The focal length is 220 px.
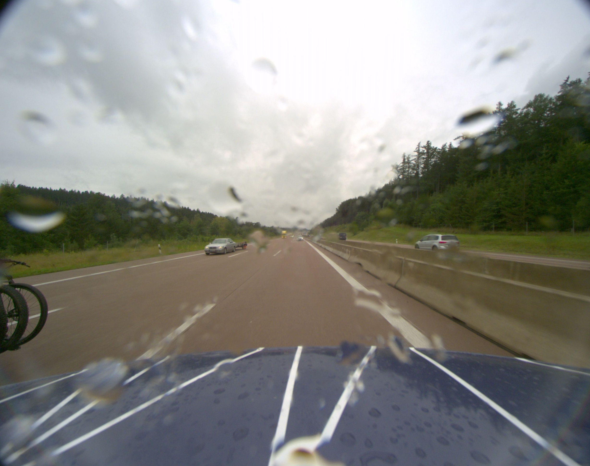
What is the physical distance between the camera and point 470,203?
45634mm

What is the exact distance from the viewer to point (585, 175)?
26.7 metres

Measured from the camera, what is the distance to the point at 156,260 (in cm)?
1674

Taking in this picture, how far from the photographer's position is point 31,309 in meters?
2.53

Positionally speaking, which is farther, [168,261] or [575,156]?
[575,156]

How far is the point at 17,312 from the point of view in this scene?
109 inches

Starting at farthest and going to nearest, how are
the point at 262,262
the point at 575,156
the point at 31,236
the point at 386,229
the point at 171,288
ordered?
the point at 386,229, the point at 31,236, the point at 575,156, the point at 262,262, the point at 171,288

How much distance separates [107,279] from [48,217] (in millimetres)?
47738

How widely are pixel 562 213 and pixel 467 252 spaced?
88.7 feet

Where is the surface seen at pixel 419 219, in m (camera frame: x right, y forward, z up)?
(38.14, 65.95, 3.93)

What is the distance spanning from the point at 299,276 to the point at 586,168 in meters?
42.5

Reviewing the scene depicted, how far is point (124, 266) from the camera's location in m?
13.8

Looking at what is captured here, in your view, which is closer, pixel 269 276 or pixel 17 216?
pixel 269 276

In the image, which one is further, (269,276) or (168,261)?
(168,261)

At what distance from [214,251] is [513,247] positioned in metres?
33.4

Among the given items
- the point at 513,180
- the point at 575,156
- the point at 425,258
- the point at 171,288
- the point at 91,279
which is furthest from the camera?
the point at 513,180

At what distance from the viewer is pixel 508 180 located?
3966cm

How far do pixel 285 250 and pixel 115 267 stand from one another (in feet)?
44.3

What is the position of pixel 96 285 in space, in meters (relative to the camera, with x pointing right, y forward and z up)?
(-7.53, 8.45, -1.99)

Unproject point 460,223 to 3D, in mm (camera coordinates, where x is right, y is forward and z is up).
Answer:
(36011, 46608, 1995)

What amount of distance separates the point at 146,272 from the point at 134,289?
4380 mm

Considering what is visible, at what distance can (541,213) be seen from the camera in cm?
3094

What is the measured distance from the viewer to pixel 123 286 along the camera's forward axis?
8.01 m
